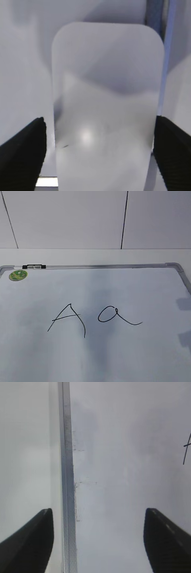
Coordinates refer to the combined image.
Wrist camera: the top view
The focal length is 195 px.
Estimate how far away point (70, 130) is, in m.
0.117
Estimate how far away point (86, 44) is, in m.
0.106
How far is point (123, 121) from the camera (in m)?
0.116
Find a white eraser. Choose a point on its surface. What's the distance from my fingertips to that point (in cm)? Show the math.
Where the fingertips would meet: at (99, 129), depth ~ 12.1 cm
White eraser: at (106, 92), depth ~ 11.1 cm
Ahead = object depth - fingertip depth = 11.1 - 12.1 = -1.0 cm
Right of the fingertips ~ 0.4 cm
Down from the fingertips ~ -2.3 cm
Distance = sqrt(ahead**2 + right**2 + down**2) = sqrt((-1.0)**2 + 0.4**2 + (-2.3)**2) = 2.5 cm
